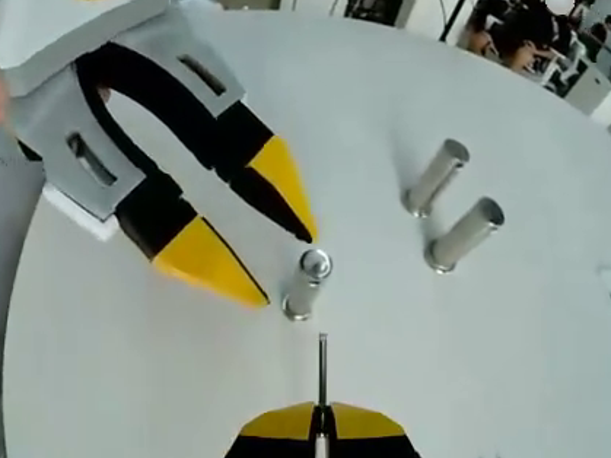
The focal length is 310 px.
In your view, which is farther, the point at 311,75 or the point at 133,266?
the point at 311,75

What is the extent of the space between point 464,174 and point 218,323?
243 mm

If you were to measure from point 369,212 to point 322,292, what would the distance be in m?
0.07

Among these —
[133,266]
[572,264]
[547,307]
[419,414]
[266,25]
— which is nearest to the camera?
[419,414]

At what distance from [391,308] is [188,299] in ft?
0.40

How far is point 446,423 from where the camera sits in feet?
0.48

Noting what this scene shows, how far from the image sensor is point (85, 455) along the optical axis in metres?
0.11

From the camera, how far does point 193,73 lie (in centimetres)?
10.9

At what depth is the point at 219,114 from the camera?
114 millimetres

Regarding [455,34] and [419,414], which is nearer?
[419,414]

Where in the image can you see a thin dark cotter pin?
(322, 371)

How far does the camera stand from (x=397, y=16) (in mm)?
1601

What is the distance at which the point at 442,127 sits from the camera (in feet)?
0.95

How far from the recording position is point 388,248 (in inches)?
8.01

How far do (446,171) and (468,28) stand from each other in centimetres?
221.4

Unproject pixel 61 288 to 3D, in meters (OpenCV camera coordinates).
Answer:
(-0.160, 0.033, 0.154)

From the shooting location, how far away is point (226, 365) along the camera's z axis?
0.15 meters

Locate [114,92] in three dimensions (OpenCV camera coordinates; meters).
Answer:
(-0.197, -0.150, 0.256)
